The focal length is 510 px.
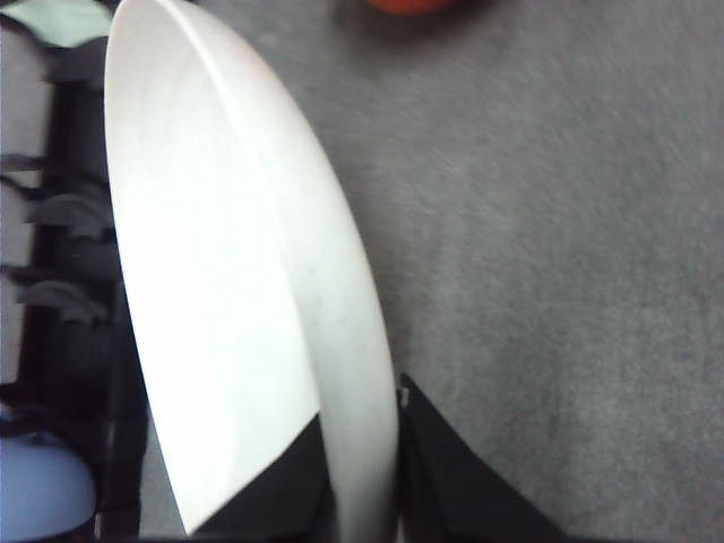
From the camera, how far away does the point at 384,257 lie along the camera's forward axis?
22.0 cm

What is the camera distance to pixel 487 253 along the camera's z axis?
0.195 m

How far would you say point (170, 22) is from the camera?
143 millimetres

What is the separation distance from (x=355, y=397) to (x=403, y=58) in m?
0.183

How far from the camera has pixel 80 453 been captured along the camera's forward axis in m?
0.287

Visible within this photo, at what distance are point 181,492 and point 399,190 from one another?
0.160 m

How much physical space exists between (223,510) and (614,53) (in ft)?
0.599

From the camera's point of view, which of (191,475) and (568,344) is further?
(191,475)

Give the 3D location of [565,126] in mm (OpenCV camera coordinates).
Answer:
(67, -52, 184)

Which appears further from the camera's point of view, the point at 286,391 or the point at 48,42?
the point at 48,42

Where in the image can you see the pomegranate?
(414, 6)

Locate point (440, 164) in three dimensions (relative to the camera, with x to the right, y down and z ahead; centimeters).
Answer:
(2.6, -4.3, 20.9)

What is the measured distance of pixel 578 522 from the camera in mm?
172

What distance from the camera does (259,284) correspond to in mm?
182

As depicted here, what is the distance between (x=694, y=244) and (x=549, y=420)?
7.3cm

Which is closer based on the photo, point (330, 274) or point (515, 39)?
point (330, 274)

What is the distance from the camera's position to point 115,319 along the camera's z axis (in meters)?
0.282

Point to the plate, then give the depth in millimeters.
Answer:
[214,259], 204 millimeters

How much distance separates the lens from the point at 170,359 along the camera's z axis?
235 millimetres
